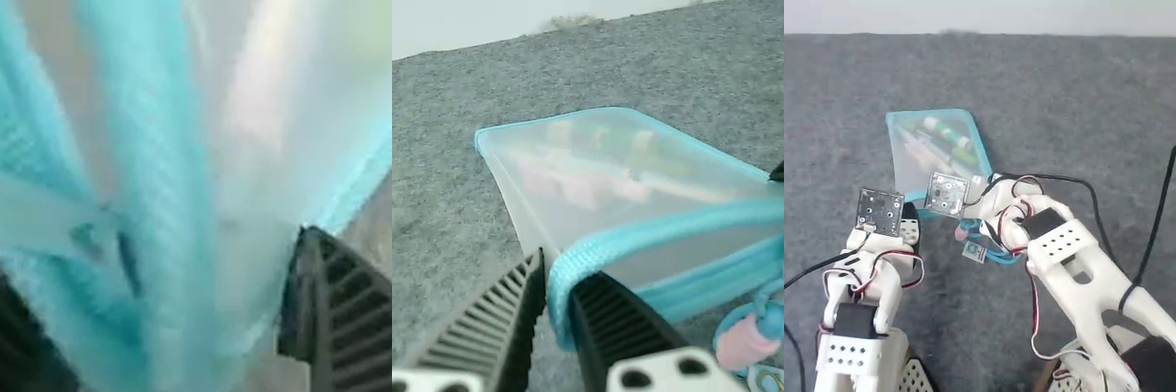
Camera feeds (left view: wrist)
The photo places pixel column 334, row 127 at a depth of 0.170 m.
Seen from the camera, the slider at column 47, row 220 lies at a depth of 0.102 m.
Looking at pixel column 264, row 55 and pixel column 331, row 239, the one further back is pixel column 264, row 55.
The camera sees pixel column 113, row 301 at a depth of 0.110 m.
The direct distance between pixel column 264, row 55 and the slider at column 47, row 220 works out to 0.071 m.
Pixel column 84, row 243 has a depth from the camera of 0.105 m.
